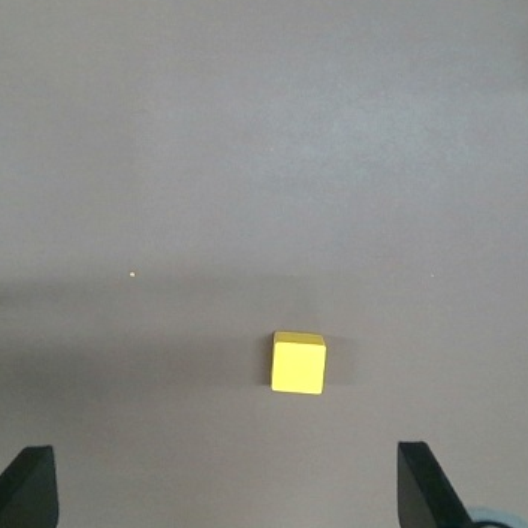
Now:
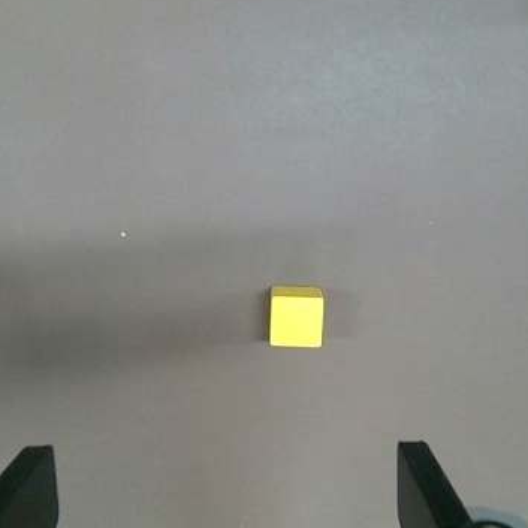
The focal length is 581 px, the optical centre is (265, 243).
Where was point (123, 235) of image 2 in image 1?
[132, 275]
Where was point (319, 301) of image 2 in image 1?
[321, 348]
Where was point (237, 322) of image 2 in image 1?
[239, 365]
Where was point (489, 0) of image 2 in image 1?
[493, 67]
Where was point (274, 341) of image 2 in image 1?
[275, 386]
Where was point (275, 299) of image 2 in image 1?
[278, 345]
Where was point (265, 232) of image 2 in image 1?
[271, 278]
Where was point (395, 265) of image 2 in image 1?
[396, 316]
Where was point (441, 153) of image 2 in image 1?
[444, 209]
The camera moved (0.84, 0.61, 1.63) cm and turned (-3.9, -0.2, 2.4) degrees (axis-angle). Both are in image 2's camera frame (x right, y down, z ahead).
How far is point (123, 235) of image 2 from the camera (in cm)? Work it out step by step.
Match in image 1: (132, 275)
Lens distortion: small
Without the rotation = (132, 275) rotated by (3.9, 0.2, -2.4) degrees = (135, 241)
Parallax in x = 135 - 123 = 12 px
Pixels from centre = 135 - 265 = -130 px
Depth = (focal length * move right - pixels from centre * move ahead) / parallax = (581 * 0.84 - (-130) * 1.63) / 12 = (488.04 - (-211.9)) / 12 = 699.94 / 12 = 58.3 cm
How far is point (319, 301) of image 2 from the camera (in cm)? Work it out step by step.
Match in image 1: (321, 348)
Lens distortion: small
Without the rotation = (321, 348) rotated by (3.9, 0.2, -2.4) degrees = (326, 305)
Parallax in x = 326 - 319 = 7 px, too small to triangulate
Estimated depth ~ 54.3 cm
